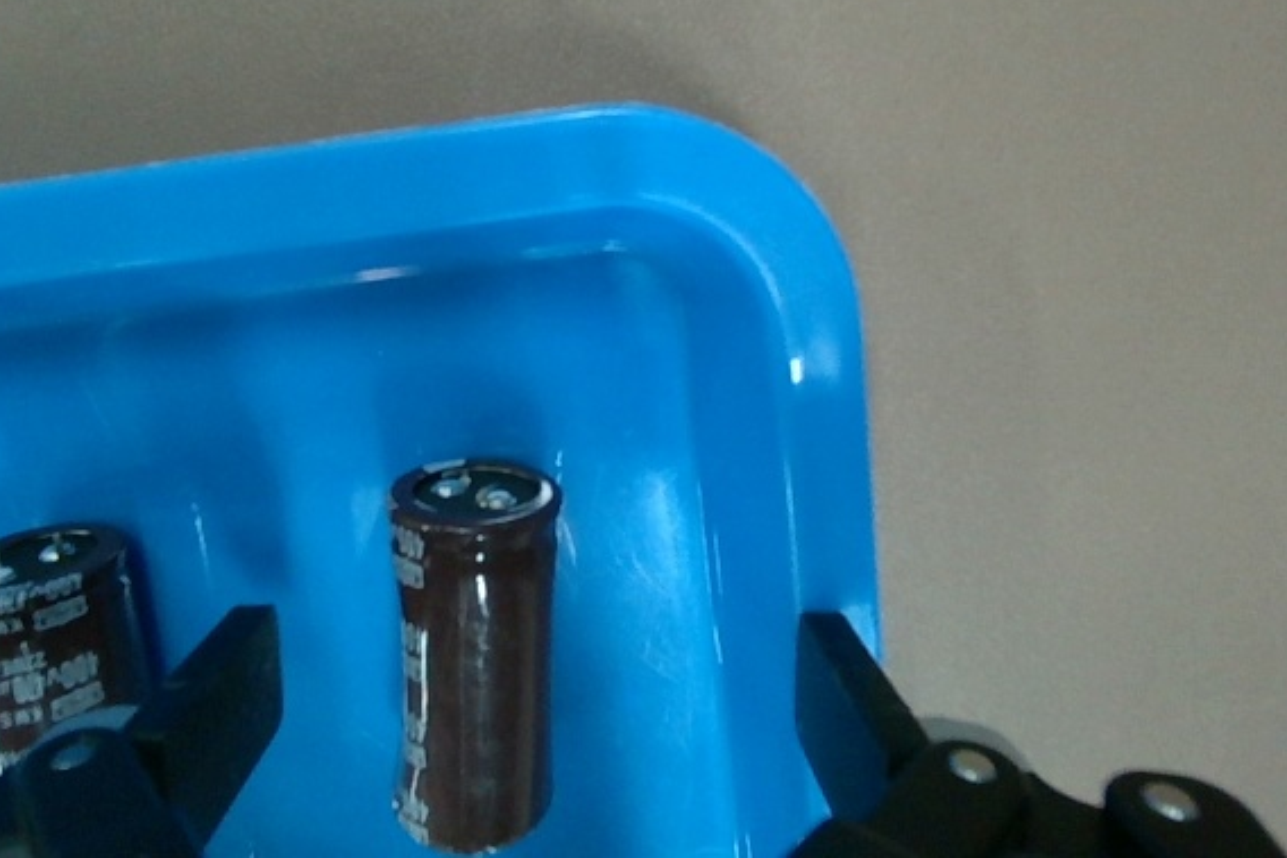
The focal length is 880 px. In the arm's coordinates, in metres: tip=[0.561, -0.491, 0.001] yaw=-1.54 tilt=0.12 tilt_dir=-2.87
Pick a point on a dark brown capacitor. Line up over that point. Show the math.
Dark brown capacitor: at (476, 680)
Going straight down, the gripper lands at: (538, 656)
Gap right in the image ≈ -0.009 m
Gap up in the image ≈ 0.010 m, ignoring height (the point only appears below the landing spot because of the viewpoint)
Image right, in the arm's axes = (cos(yaw), sin(yaw)) = (cos(-1.54), sin(-1.54)) = (0.031, -1.000)
Image up, in the arm's axes = (-sin(yaw), cos(yaw)) = (1.000, 0.031)
Move = gap right · image right + gap up · image up = -0.009 · (0.031, -1.000) + 0.010 · (1.000, 0.031) = (0.010, 0.009) m
Goal = tip + move = (0.561, -0.491) + (0.010, 0.009) = (0.571, -0.482) m
Length of the move = √(0.010² + 0.009²) = 0.013 m
Lined up to begin with (within 0.02 m)? 0.013 < 0.02, so yes
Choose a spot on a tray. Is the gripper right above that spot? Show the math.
Tray: at (769, 225)
Going straight down, the gripper lands at: (538, 656)
Gap right in the image ≈ 0.037 m
Gap up in the image ≈ 0.082 m
Image right, in the arm's axes = (cos(yaw), sin(yaw)) = (cos(-1.54), sin(-1.54)) = (0.031, -1.000)
Image up, in the arm's axes = (-sin(yaw), cos(yaw)) = (1.000, 0.031)
Move = gap right · image right + gap up · image up = 0.037 · (0.031, -1.000) + 0.082 · (1.000, 0.031) = (0.083, -0.034) m
Goal = tip + move = (0.561, -0.491) + (0.083, -0.034) = (0.644, -0.525) m
Length of the move = √(0.083² + (-0.034)²) = 0.090 m
Lined up (within 0.02 m)? 0.090 ≥ 0.02, so no
